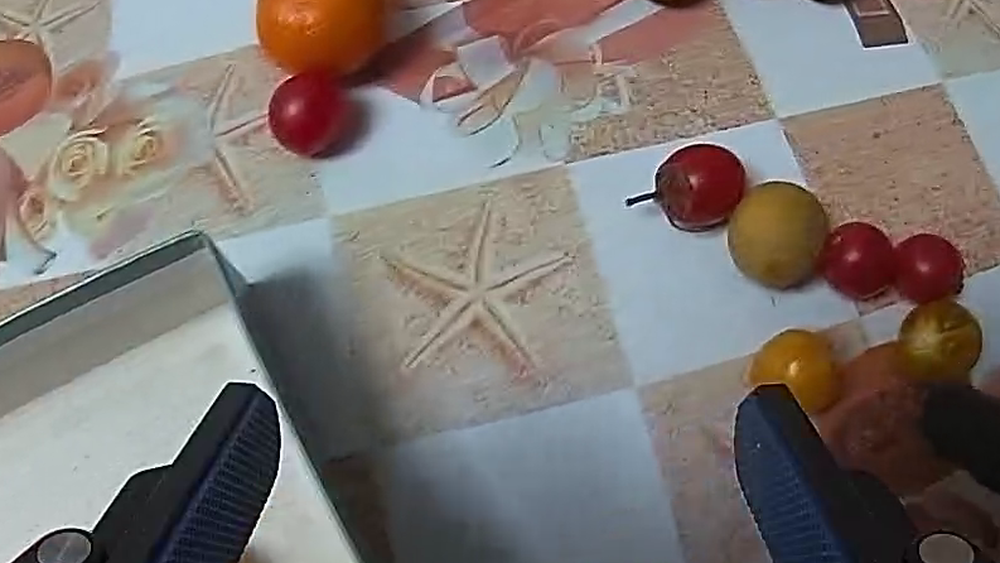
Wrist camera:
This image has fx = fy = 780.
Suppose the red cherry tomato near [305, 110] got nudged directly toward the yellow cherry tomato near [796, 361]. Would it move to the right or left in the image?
right

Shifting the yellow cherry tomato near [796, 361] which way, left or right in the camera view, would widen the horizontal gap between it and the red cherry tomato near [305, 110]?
right

